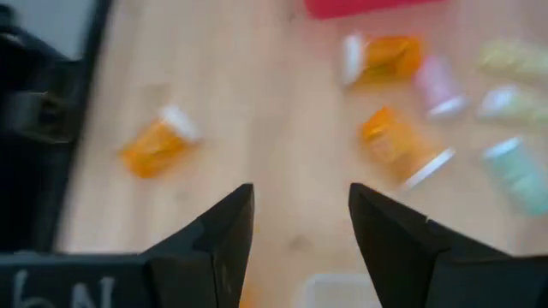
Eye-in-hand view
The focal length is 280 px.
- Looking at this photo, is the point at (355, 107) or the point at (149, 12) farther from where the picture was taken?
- The point at (149, 12).
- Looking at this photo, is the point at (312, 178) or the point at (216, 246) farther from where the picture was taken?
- The point at (312, 178).
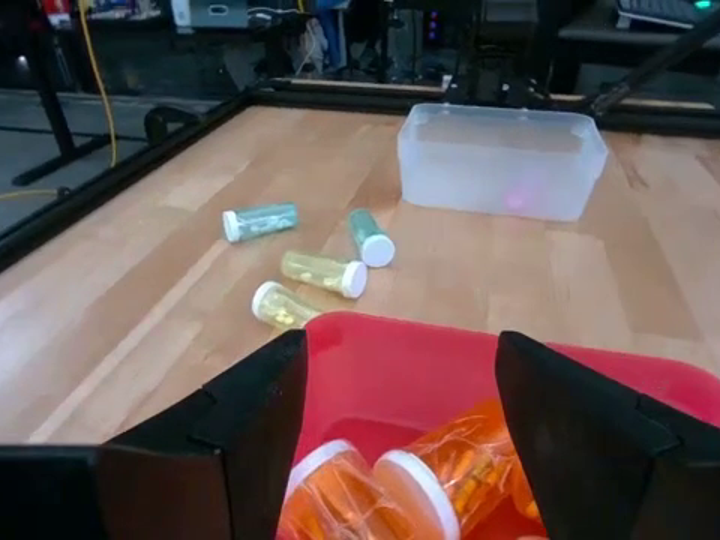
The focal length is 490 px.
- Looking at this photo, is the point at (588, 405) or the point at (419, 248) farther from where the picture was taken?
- The point at (419, 248).
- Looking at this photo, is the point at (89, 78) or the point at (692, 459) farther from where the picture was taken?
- The point at (89, 78).
